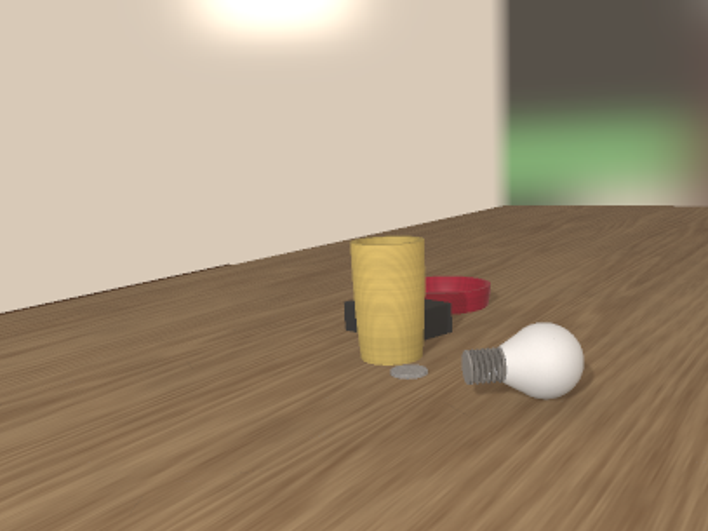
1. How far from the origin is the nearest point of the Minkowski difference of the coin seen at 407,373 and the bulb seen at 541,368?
around 4 cm
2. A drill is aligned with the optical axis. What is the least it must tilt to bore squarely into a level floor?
around 81 degrees
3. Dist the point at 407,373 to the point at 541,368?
around 8 cm
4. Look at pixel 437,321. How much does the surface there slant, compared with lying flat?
around 90 degrees
